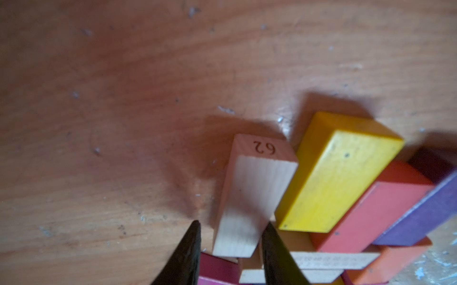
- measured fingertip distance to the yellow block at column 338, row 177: 0.063 m
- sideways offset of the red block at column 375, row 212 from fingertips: Right 0.072 m
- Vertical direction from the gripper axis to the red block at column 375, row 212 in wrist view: Up
